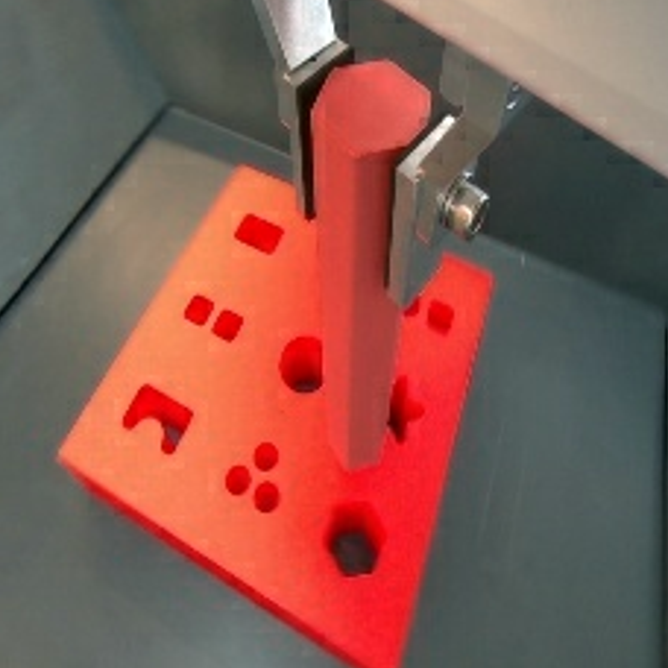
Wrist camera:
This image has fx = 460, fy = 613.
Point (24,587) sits 30.1 cm from the camera.
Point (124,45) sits 47.7 cm from the camera.
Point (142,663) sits 28.4 cm from the camera.
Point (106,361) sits 37.2 cm from the camera.
